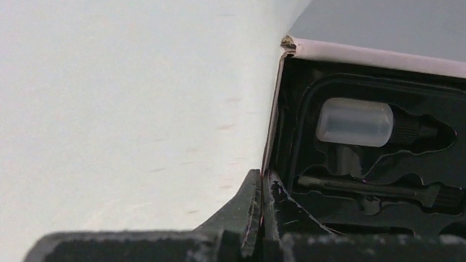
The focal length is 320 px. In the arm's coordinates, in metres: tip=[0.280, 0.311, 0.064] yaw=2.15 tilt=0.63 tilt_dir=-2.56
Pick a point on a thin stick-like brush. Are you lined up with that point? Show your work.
Thin stick-like brush: at (383, 188)
Where the gripper would land, going straight down: (263, 146)
Error right in the image: about 0.057 m
Error up in the image: about -0.005 m
Image right, in the arm's axes = (cos(yaw), sin(yaw)) = (cos(2.15), sin(2.15)) = (-0.547, 0.837)
Image up, in the arm's axes = (-sin(yaw), cos(yaw)) = (-0.837, -0.547)
Move = error right * image right + error up * image up = 0.057 * (-0.547, 0.837) + (-0.005) * (-0.837, -0.547) = (-0.027, 0.050) m
Target = tip + move = (0.280, 0.311) + (-0.027, 0.050) = (0.253, 0.361) m
Length of the move = sqrt((-0.027)^2 + 0.050^2) = 0.057 m
Lined up (within 0.02 m)? 0.057 >= 0.02, so no
